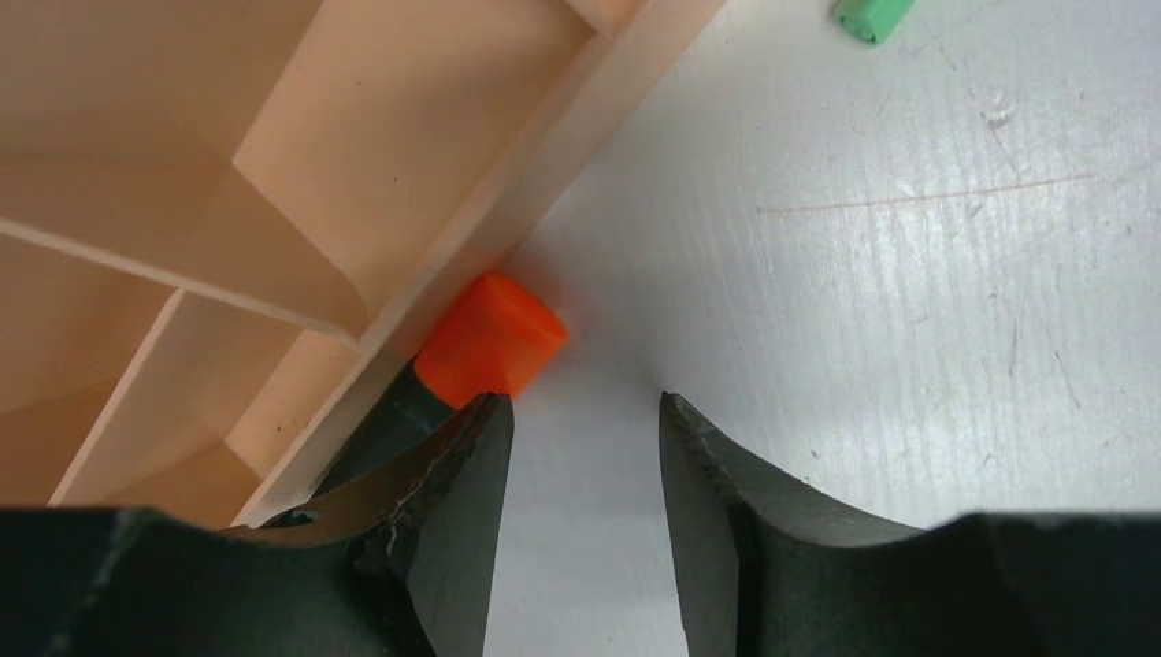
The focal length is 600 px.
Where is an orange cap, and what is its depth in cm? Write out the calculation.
Pixel: (497, 338)
Endpoints: (442, 399), (533, 296)
Size in pixels = sqrt((533 - 442)^2 + (399 - 296)^2) = 137 px
True size: about 3.4 cm
Distance from the camera = focal length * true size / size in pixels = 600 * 3.4 / 137 = 14.9 cm
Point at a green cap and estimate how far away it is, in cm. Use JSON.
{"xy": [868, 30], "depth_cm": 11.8}
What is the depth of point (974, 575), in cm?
3.4
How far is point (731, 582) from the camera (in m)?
0.075
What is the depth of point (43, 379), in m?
0.144
